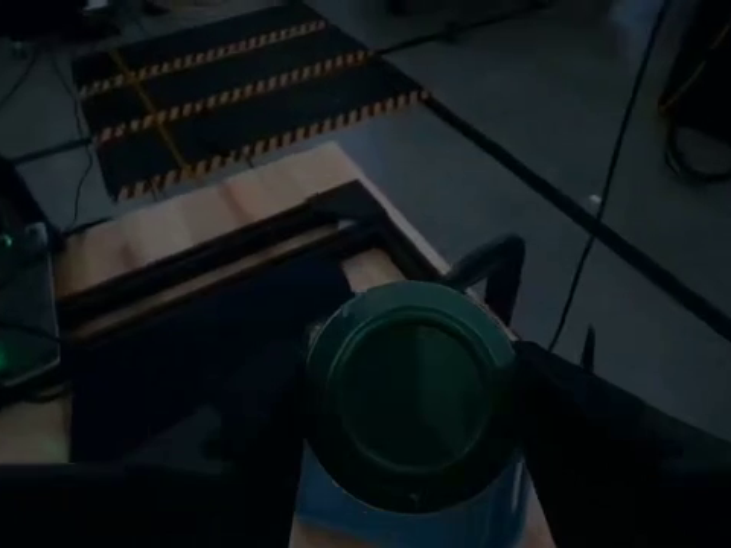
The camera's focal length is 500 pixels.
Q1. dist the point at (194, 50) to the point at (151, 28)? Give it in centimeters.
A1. 50.7 centimeters

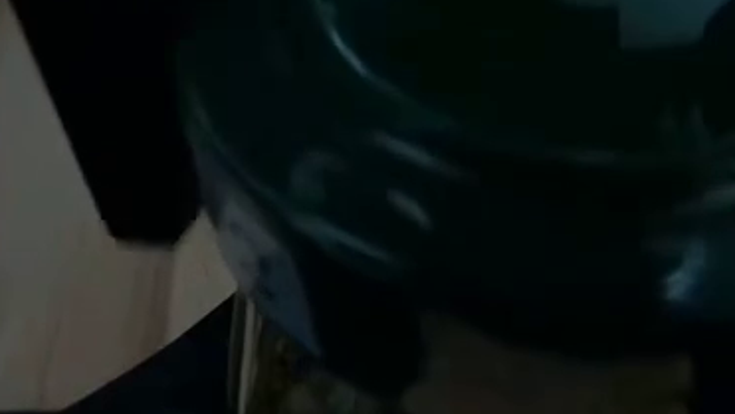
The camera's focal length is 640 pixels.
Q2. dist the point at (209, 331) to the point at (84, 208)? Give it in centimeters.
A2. 19.4 centimeters

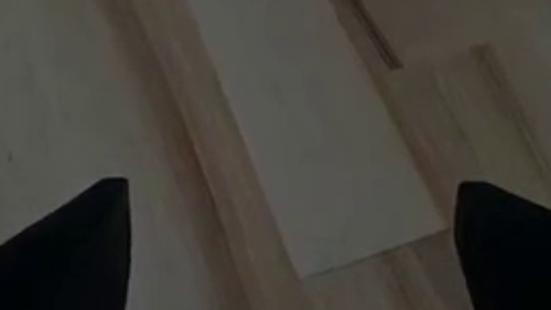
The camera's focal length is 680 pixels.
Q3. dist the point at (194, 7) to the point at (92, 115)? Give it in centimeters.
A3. 5.1 centimeters

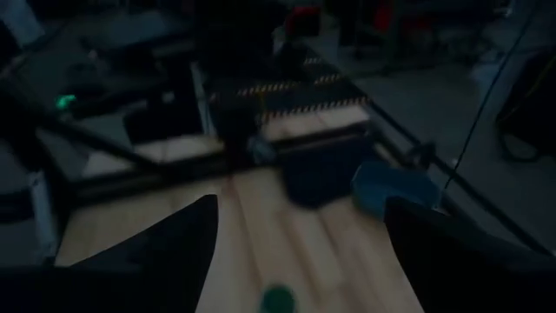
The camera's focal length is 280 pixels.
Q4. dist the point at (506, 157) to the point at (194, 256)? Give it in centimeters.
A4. 242.3 centimeters

